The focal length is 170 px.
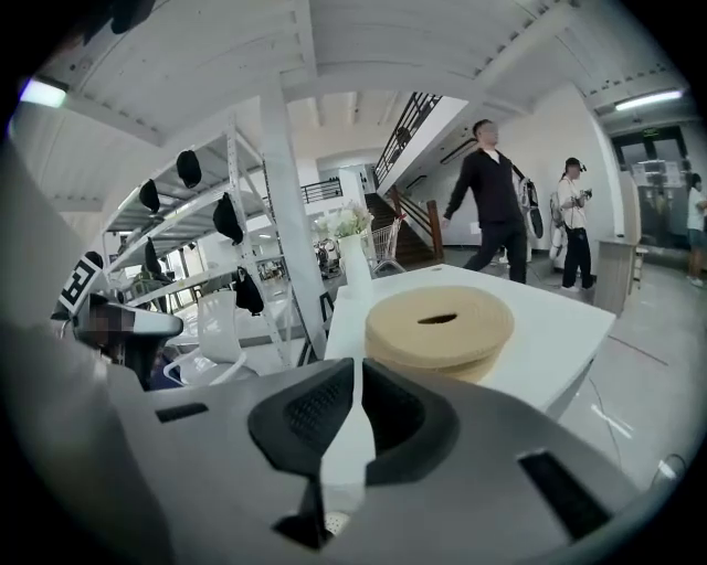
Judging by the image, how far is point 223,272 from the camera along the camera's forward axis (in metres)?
0.788

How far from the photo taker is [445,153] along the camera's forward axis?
119.08 inches

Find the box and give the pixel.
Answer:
(439,328)

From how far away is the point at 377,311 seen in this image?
241 mm

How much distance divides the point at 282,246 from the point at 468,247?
4.210 metres

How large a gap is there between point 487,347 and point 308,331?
140.2 centimetres

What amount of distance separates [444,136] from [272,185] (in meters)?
3.068

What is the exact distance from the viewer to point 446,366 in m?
0.163

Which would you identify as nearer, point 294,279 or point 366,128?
point 294,279

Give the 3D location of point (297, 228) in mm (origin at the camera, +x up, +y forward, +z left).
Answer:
(386, 1218, 468)

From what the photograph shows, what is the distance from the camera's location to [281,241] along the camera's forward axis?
122.0 centimetres

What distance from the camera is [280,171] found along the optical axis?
43.93 inches

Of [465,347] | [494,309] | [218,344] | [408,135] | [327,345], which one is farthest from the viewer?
[408,135]

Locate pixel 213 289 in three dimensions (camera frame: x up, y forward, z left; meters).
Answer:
(-0.184, 2.285, 2.428)

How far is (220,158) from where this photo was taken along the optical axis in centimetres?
85.5

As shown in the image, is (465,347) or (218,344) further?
(218,344)

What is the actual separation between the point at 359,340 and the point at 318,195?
6.318m

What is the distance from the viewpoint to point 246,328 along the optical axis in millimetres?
890
